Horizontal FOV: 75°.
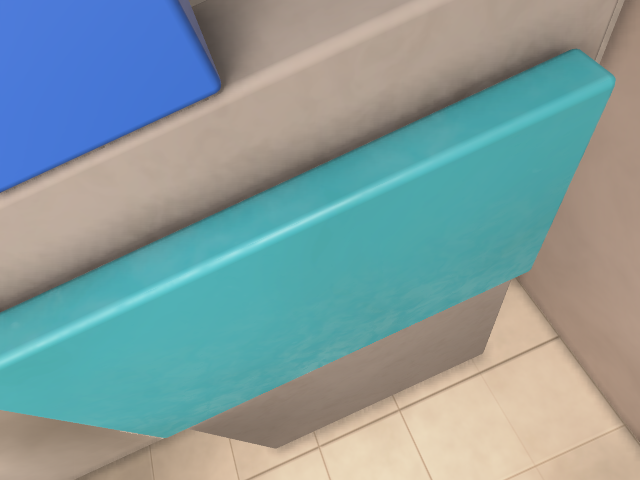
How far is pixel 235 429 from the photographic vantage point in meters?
1.072

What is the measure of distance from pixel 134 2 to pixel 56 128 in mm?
107

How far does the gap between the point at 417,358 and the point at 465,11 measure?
0.993 meters

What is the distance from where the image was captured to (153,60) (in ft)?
0.927

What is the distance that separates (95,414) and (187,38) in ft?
1.535

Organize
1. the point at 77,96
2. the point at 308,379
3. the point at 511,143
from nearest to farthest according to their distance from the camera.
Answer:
the point at 77,96 → the point at 511,143 → the point at 308,379

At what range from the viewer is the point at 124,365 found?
17.76 inches

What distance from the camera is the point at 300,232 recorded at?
37.6 cm

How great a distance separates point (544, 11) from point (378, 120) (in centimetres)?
16.9

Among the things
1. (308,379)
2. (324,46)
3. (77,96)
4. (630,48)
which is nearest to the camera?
(77,96)

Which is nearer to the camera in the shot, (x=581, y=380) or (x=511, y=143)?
(x=511, y=143)

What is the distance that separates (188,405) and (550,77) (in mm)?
607

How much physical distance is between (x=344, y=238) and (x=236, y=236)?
10.4 cm

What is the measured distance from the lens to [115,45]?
0.875 feet

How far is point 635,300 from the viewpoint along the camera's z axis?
0.970m

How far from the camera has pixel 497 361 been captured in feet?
4.711

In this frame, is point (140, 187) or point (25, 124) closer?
point (25, 124)

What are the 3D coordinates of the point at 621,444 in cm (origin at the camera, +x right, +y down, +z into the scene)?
(89.5, 60.7, 124.7)

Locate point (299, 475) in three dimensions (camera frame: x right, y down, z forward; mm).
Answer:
(-68, 786, 1402)

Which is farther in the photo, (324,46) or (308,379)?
(308,379)

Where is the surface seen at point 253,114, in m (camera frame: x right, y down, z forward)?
(-0.055, -0.103, 0.345)

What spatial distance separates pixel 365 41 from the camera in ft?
1.081

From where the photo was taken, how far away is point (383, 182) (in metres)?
0.372
